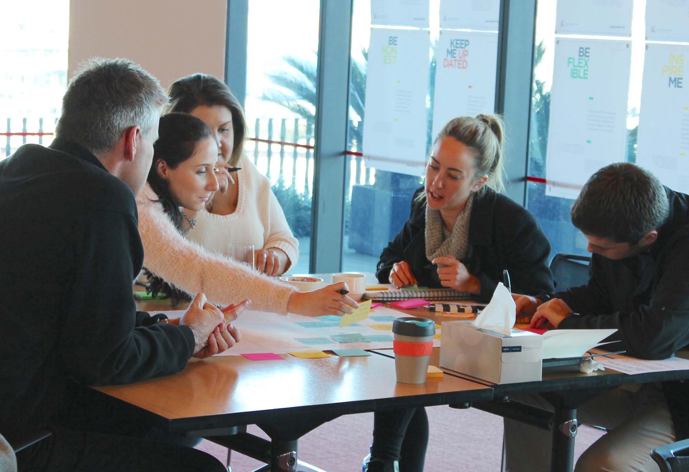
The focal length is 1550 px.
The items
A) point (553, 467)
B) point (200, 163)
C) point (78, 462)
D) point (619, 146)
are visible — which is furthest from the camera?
point (619, 146)

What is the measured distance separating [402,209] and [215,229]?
17.4 feet

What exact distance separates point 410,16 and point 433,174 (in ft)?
16.0

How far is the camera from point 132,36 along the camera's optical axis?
11.9 meters

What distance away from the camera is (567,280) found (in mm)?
5489

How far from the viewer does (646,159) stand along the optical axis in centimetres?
753

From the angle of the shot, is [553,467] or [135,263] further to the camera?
[553,467]

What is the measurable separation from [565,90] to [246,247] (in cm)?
366

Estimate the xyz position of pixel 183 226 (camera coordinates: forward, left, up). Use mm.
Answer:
(5001, 521, 30)

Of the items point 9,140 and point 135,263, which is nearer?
point 135,263

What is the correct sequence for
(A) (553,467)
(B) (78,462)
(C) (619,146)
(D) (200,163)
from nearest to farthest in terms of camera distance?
(B) (78,462) → (A) (553,467) → (D) (200,163) → (C) (619,146)

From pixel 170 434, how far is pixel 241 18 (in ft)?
25.1

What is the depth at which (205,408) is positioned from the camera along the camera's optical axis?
271cm

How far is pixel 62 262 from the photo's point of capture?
2807mm

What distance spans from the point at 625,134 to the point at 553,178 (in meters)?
0.73

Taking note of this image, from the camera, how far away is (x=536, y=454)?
188 inches

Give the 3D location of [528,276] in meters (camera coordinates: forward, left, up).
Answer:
(5.22, -0.62, -0.14)

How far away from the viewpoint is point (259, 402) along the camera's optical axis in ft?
9.23

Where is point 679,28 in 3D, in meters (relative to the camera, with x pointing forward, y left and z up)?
(7.23, -1.57, 0.97)

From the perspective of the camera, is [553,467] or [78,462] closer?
[78,462]

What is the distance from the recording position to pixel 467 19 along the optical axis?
9.31m

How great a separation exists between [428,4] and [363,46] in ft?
3.53

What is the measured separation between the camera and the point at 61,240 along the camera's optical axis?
9.16ft
